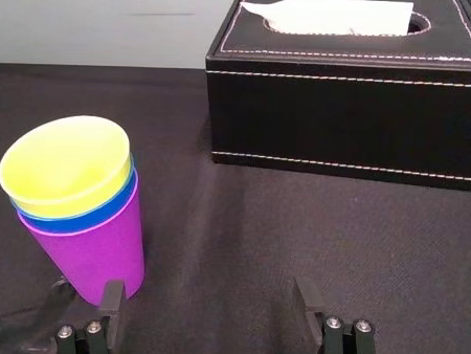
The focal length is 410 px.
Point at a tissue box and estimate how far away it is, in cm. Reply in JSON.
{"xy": [415, 107], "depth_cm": 25.7}
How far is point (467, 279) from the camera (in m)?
0.239
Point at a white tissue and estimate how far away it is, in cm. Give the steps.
Pixel: (308, 13)
Endpoints: (252, 13), (409, 15)
Size in pixels = √((409 - 252)² + (15 - 13)²) = 157 px
True size ≈ 10.7 cm
Distance = focal length · true size / size in pixels = 410 · 10.7 / 157 = 27.9 cm
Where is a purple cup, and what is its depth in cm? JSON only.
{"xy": [101, 253], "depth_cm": 20.8}
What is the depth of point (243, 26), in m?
0.308
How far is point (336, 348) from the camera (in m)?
0.143
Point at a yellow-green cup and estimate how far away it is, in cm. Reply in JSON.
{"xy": [66, 167], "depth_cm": 23.2}
